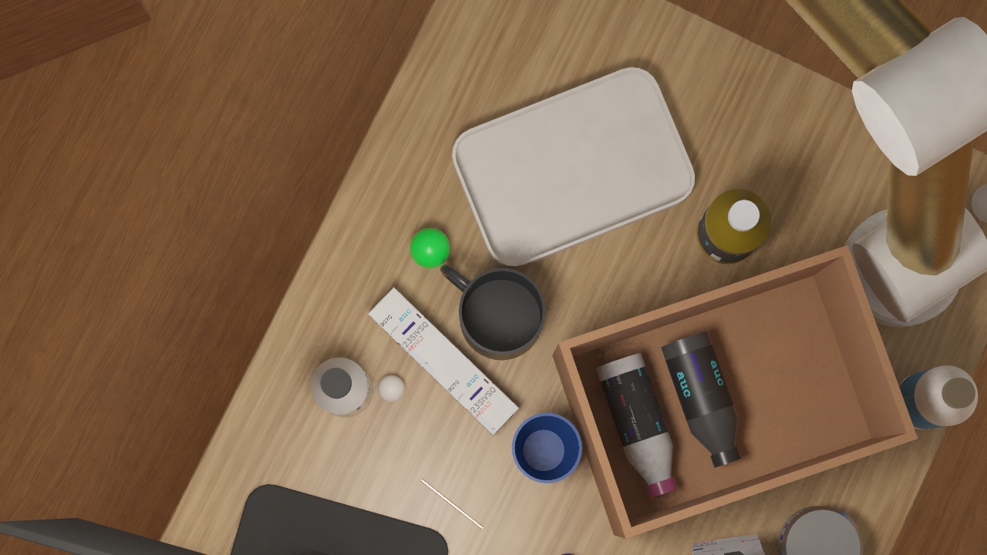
What depth would a depth sensor at the camera report for point 213,371, in meters? No need to be exact. Leave out the unit.
2.7
Looking at this photo, what's the depth of point 468,146, in meters? No need to be exact. Leave out the unit.
2.0
For this image, determine the depth of the ball at 391,388. [meters] No need to be exact. Leave out the unit.
2.0
Point 346,443 is how far from the camera, in meters? No need to be exact. Leave out the unit.
2.0
